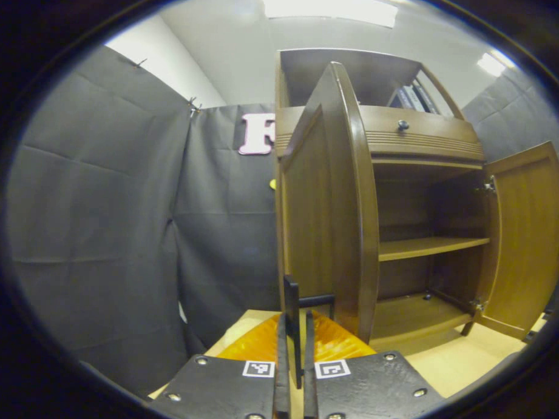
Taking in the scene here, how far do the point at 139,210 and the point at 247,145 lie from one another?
346mm

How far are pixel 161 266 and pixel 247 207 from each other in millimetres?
270

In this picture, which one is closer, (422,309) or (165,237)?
(422,309)

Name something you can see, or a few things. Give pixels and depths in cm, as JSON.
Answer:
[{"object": "brown wooden shoe cabinet", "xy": [420, 140], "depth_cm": 16.9}]

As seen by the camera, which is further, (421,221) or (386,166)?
(421,221)

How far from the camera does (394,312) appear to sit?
250mm

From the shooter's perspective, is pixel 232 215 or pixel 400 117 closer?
pixel 400 117

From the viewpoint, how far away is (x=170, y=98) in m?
0.437

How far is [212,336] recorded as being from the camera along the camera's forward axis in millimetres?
386

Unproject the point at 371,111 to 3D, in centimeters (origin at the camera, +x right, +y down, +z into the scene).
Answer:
(10.5, -13.3, 18.3)

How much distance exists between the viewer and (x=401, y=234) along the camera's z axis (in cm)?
32.3

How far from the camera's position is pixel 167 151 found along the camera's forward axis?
0.436 m

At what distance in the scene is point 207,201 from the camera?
47.3 centimetres

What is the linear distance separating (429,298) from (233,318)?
1.503 feet

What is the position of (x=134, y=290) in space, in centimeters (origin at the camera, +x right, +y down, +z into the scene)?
(-30.7, 18.5, 28.7)

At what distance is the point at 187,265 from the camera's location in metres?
0.427

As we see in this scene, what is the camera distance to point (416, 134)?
0.171m

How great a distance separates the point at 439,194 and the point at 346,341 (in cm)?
38.3
